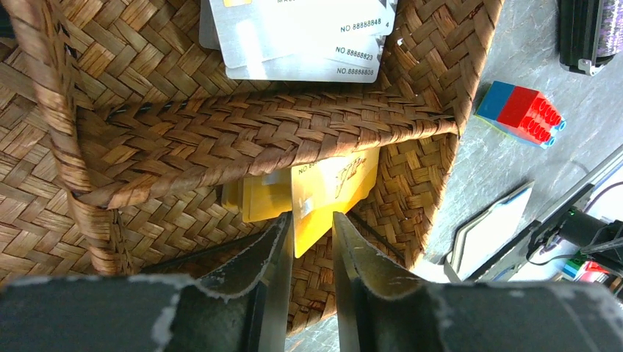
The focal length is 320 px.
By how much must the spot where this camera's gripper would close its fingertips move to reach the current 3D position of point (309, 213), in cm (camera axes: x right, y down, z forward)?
(-0.2, 0.0, 1.4)

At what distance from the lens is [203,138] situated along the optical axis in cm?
11.6

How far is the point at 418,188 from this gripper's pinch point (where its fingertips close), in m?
0.068

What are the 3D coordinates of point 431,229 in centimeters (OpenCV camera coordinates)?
(6.5, 2.9, 18.1)

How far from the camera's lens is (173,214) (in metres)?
0.176

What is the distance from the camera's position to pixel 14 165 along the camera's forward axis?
0.128 meters

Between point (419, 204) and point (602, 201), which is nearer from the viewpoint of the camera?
point (419, 204)

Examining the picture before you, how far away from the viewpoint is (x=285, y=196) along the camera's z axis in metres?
0.178

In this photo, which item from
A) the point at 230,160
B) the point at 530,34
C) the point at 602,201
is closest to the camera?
the point at 230,160

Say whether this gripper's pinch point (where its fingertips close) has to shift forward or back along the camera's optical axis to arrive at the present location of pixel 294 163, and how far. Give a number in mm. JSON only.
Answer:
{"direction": "back", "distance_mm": 43}

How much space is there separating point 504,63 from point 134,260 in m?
0.329

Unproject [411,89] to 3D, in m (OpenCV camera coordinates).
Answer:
(0.053, -0.049, 0.176)

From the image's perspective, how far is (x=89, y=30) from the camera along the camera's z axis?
122 mm

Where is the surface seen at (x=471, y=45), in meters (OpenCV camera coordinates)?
(0.068, -0.058, 0.138)

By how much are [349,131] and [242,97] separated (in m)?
0.063

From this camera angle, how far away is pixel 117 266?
91mm

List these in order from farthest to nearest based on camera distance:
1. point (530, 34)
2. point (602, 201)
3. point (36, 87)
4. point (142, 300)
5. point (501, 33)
point (602, 201), point (530, 34), point (501, 33), point (36, 87), point (142, 300)

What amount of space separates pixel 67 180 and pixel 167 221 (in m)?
0.110

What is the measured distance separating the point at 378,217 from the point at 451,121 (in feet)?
0.287

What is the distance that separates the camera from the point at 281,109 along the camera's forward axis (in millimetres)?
147

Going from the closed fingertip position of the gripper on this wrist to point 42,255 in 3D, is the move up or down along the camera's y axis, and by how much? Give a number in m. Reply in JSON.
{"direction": "down", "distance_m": 0.019}

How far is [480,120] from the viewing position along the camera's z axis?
0.308 metres

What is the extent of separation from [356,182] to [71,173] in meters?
0.145

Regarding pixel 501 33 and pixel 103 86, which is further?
pixel 501 33

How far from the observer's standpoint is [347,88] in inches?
7.45

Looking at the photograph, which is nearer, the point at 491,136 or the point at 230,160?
the point at 230,160

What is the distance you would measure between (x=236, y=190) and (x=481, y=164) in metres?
0.287
